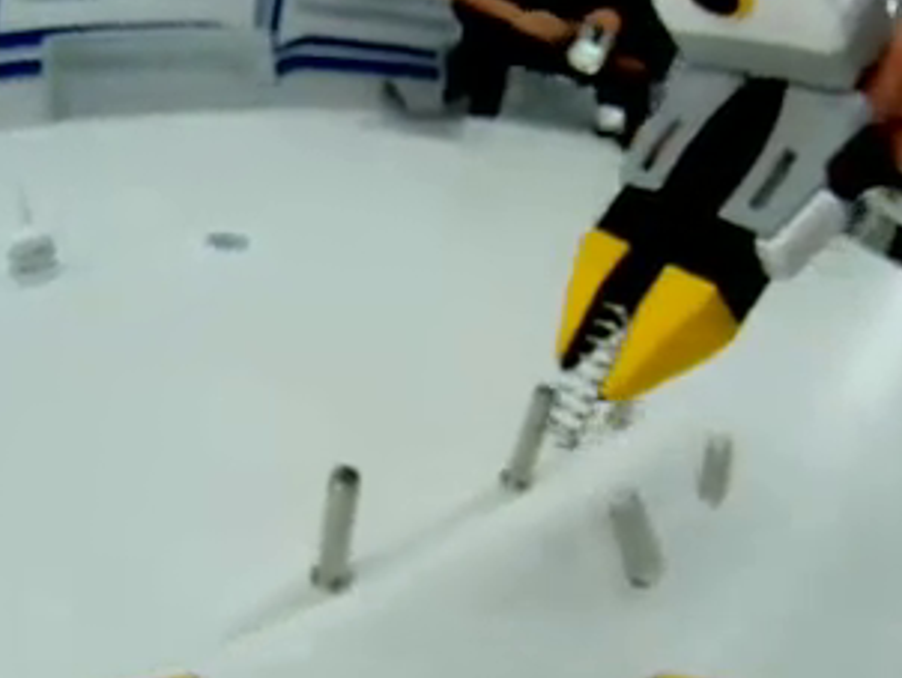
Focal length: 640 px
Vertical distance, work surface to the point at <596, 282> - 5.3 in
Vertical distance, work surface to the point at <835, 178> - 7.8 in
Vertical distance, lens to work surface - 8.1 in
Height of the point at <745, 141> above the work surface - 7.7 in
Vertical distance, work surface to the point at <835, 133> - 8.3 in
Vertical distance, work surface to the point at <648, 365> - 4.9 in
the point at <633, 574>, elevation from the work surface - 0.0 in
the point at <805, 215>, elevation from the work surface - 7.2 in
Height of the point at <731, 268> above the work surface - 6.3 in
